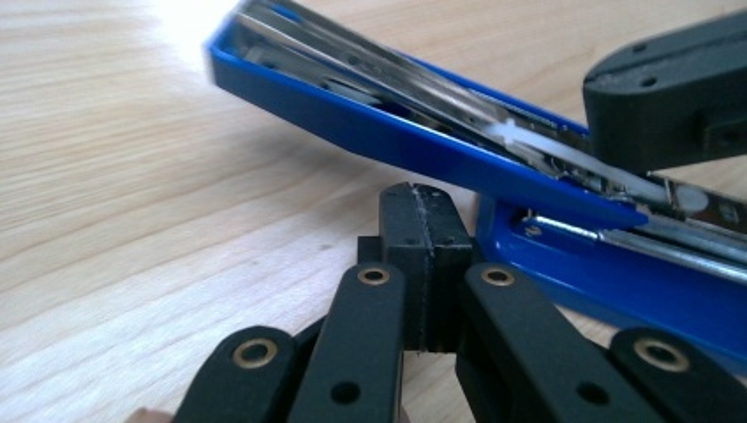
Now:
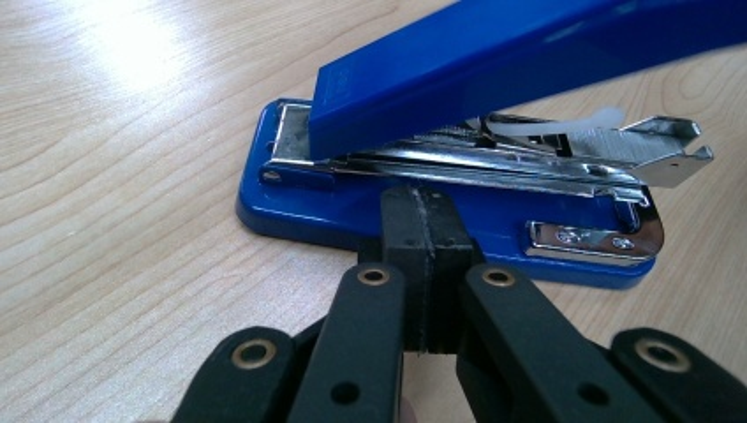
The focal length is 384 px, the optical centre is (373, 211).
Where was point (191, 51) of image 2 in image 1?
hidden
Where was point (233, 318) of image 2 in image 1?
hidden
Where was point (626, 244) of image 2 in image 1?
out of view
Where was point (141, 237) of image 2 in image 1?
hidden
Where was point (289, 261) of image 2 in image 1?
hidden
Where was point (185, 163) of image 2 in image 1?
hidden
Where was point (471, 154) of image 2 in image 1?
[740, 249]
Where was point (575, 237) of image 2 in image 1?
out of view
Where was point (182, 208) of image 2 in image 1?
hidden
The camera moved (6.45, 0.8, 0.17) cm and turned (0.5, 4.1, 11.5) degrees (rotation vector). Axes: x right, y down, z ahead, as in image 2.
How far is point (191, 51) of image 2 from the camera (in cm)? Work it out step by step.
Same point in image 1: hidden, so can't triangulate
Estimated depth ≈ 15.2 cm
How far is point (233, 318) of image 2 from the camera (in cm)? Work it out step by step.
Same point in image 1: hidden, so can't triangulate
Estimated depth ≈ 10.1 cm
